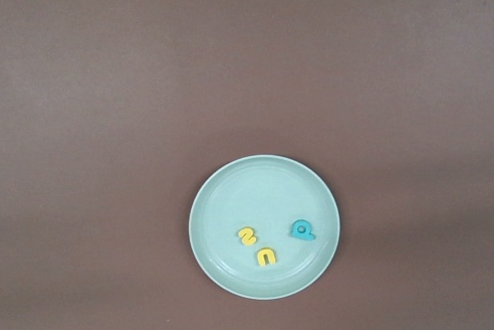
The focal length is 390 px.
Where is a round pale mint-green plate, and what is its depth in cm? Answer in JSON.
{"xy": [264, 193], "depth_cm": 51.8}
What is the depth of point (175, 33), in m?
0.465
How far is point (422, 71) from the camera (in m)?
0.476
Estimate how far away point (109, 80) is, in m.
0.480
